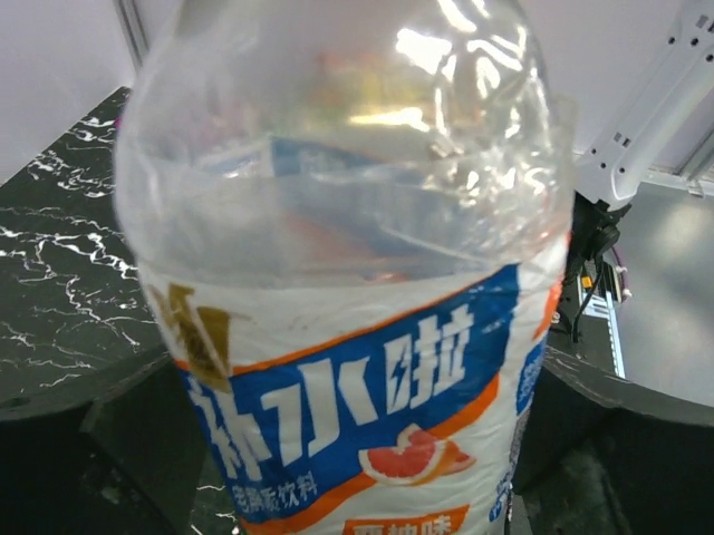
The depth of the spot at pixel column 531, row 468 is 10.4 centimeters.
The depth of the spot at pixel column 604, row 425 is 7.4 centimeters.
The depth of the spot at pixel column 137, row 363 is 9.9 centimeters.
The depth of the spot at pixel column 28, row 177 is 64.4 centimeters.
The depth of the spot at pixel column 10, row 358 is 46.6 centimeters.
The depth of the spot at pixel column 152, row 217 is 5.1 centimeters.
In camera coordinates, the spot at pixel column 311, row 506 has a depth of 7.3 centimeters.
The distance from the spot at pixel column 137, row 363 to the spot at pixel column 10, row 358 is 49.6 centimeters.
